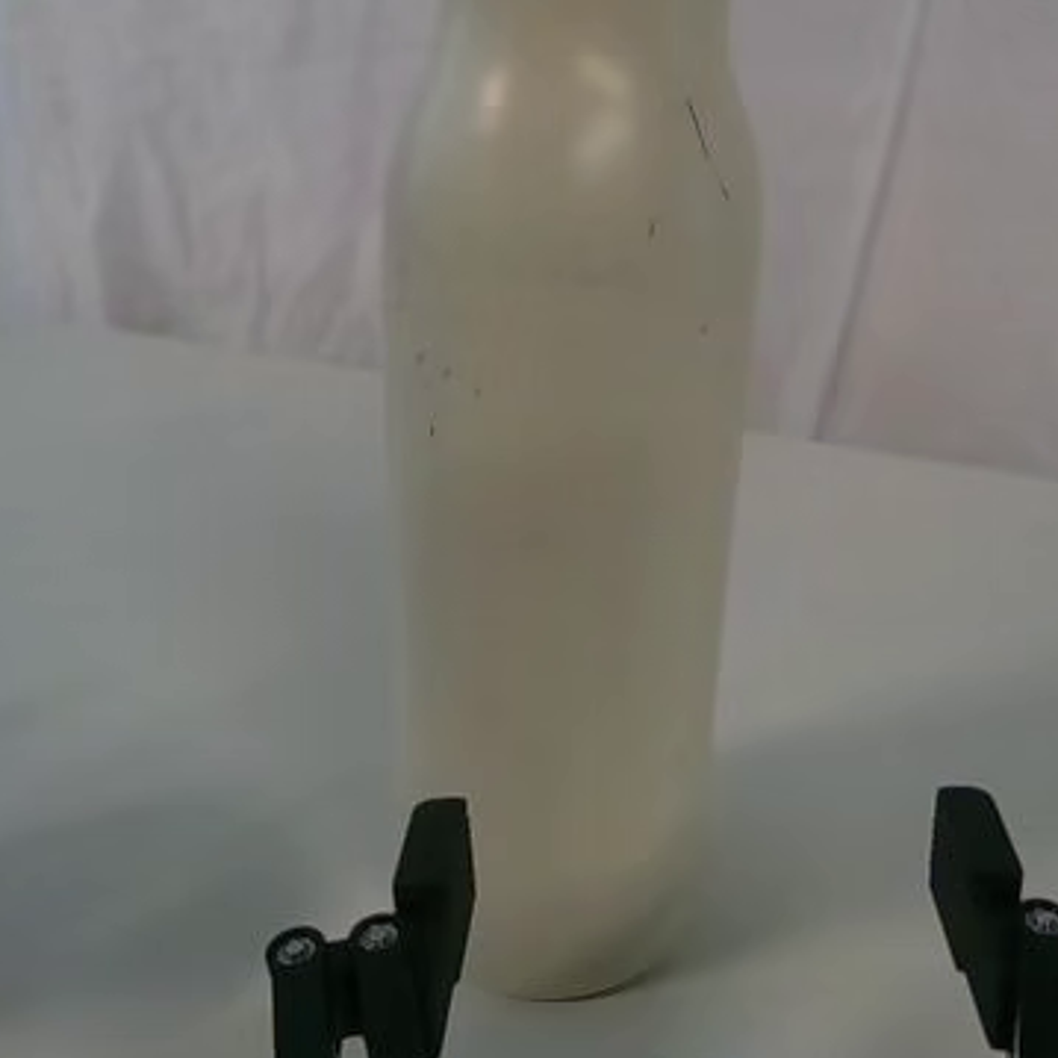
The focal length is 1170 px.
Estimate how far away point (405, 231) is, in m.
0.176
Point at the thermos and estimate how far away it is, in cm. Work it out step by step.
Location: (567, 467)
Edges: (387, 378), (750, 378)
Size in pixels = 750 − 387 = 363 px
Actual size ≈ 6.0 cm
Distance = focal length × actual size / size in pixels = 1170 × 6.0 / 363 = 19.3 cm
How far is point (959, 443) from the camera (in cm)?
56.7
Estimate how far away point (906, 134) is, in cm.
52.4
